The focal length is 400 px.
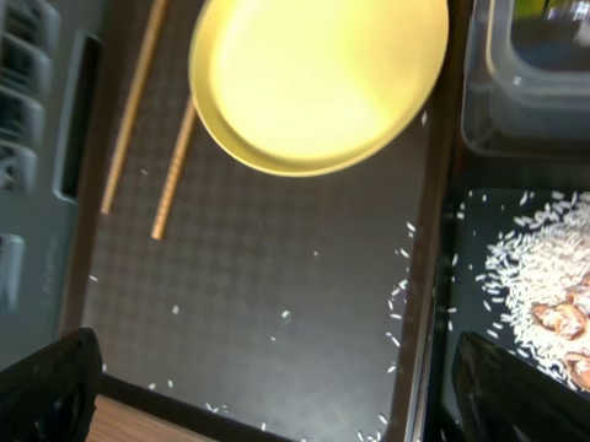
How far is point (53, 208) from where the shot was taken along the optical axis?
0.330m

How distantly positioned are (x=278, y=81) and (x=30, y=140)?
0.204m

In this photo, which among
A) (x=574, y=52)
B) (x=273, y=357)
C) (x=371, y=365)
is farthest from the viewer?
(x=273, y=357)

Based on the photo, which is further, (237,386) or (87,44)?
(87,44)

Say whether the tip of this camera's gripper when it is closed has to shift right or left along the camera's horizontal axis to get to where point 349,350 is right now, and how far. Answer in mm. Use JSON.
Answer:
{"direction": "right", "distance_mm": 43}

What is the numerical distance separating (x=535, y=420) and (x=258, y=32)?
309mm

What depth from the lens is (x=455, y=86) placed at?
0.854 feet

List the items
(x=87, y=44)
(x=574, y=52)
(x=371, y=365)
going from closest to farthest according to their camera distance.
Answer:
1. (x=574, y=52)
2. (x=371, y=365)
3. (x=87, y=44)

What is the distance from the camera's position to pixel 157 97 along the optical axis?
0.337 m

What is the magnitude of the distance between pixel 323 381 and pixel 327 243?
9.6 cm

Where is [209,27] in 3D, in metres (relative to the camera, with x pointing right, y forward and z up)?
(-0.068, 0.309, 0.153)

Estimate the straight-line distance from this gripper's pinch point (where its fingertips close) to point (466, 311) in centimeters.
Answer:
19.5

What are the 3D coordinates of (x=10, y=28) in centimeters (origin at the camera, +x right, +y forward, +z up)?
(-21.2, 28.2, 14.4)

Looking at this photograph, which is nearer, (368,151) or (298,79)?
(368,151)

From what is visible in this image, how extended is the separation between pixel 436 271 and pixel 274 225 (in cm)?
11.6

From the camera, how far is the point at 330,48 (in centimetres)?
29.0

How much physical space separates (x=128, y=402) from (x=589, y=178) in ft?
1.192

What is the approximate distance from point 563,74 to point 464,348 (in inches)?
5.19

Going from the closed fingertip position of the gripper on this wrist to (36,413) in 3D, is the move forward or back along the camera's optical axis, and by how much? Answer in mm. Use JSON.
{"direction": "back", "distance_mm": 26}

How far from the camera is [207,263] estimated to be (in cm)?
31.3

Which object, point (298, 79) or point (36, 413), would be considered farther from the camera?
point (298, 79)

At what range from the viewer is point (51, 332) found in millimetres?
342

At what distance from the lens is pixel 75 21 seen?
328 mm

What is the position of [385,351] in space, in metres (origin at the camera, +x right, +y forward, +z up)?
(0.059, 0.267, -0.086)

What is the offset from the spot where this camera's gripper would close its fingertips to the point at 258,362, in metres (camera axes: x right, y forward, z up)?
(-0.021, 0.200, -0.071)

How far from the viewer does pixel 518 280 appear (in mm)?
245

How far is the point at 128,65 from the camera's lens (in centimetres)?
34.9
